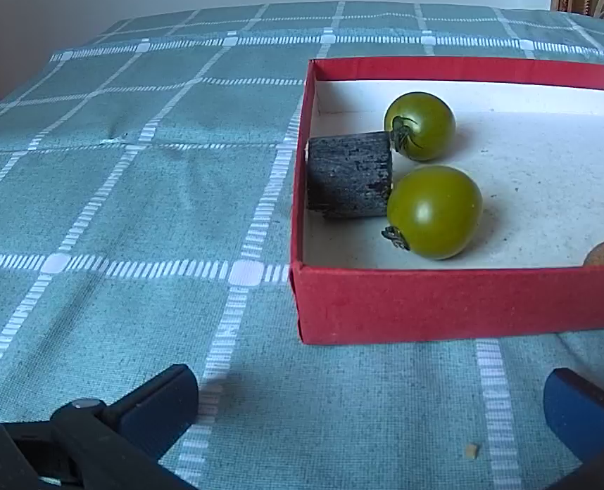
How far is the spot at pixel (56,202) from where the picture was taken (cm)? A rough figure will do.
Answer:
26 centimetres
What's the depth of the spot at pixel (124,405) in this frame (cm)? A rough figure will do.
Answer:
10 centimetres
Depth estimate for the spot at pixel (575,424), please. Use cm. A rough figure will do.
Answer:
11 centimetres
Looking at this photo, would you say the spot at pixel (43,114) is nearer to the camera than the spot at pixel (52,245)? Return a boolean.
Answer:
false
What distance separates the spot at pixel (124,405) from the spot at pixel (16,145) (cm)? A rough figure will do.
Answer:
29 centimetres
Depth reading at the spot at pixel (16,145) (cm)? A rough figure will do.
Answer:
33 centimetres
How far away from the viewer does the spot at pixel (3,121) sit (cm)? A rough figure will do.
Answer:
37 centimetres
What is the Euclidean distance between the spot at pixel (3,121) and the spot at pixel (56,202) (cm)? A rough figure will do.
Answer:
18 centimetres
